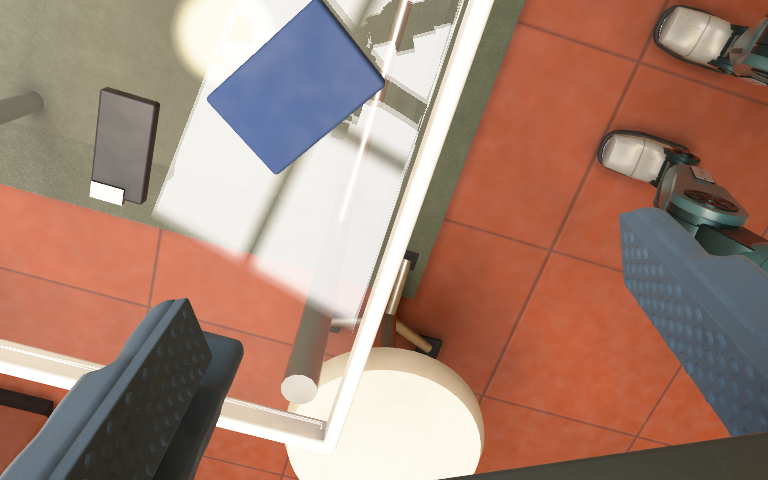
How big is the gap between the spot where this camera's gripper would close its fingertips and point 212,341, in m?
0.07

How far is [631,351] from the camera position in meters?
1.50

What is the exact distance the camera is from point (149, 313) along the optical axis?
150mm

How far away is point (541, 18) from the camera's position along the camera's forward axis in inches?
46.61

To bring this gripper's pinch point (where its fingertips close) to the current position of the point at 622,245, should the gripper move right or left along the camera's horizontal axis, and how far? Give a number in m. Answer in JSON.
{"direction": "right", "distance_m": 0.054}

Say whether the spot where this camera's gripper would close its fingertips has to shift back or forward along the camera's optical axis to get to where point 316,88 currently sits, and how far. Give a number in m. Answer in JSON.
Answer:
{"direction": "forward", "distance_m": 0.347}

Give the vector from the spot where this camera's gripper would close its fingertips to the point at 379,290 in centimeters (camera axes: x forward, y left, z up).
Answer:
(45.5, 0.9, -3.9)

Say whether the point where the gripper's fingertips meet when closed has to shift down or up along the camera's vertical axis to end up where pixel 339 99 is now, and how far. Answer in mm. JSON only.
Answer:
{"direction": "up", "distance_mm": 133}

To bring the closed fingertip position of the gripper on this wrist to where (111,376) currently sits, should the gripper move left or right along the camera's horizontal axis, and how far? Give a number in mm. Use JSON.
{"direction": "left", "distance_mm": 62}

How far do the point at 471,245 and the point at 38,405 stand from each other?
1235 millimetres

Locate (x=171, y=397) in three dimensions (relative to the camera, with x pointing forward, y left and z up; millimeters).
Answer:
(136, 49, -36)

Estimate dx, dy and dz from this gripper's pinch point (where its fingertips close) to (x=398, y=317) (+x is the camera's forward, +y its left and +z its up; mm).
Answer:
(1327, -32, -182)

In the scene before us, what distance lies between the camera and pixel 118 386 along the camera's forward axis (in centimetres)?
12.2

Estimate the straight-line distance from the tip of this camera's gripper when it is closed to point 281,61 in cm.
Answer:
38.6

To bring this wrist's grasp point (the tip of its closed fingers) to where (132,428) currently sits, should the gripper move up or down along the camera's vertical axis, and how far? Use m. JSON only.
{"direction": "down", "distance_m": 0.026}

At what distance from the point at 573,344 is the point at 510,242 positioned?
33.9 centimetres

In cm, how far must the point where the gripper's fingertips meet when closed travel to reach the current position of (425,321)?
134.8

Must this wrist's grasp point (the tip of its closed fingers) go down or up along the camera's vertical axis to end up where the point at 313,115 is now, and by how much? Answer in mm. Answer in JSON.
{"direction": "up", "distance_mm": 121}

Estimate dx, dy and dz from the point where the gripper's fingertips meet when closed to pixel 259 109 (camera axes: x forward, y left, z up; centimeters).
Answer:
(35.6, 11.2, 12.6)

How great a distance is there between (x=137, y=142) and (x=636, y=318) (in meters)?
1.29
